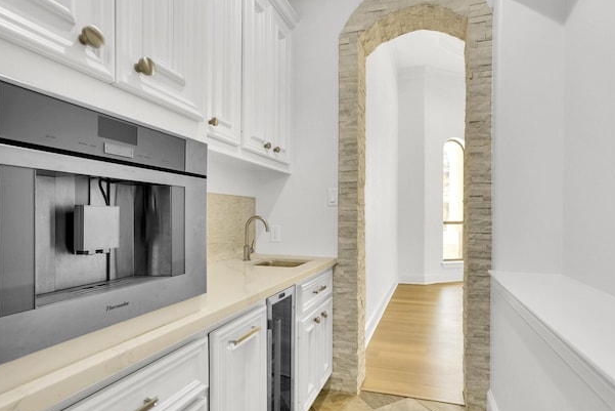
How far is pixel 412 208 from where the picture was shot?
608 cm

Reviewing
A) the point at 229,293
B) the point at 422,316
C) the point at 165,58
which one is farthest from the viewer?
the point at 422,316

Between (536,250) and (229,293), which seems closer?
(229,293)

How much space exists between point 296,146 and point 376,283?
1.90 meters

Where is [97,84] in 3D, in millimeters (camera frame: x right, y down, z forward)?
(-481, -277, 859)

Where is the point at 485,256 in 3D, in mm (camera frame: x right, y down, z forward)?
(989, 285, 2118)

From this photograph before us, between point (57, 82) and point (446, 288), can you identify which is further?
point (446, 288)

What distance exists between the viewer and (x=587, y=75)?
1644 mm

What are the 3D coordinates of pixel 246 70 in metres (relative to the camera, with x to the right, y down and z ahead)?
(-0.31, -0.69, 1.93)

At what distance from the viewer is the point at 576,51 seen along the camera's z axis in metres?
1.77

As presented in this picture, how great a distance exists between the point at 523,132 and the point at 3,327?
2195 mm

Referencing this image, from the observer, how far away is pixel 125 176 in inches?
33.2

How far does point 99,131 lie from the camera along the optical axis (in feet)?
2.53

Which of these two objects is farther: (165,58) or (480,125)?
(480,125)

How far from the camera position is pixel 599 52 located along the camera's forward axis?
1.54m

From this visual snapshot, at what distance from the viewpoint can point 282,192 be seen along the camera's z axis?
2.58 metres

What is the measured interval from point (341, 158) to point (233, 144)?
84 centimetres

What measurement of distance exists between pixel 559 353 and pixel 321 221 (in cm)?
158

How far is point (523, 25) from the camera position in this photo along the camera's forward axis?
1.98 m

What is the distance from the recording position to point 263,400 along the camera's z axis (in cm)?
143

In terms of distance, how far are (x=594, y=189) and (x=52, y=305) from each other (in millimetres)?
1873

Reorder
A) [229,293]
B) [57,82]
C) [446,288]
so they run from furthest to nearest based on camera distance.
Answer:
[446,288]
[229,293]
[57,82]

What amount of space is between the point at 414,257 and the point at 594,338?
5.21 meters
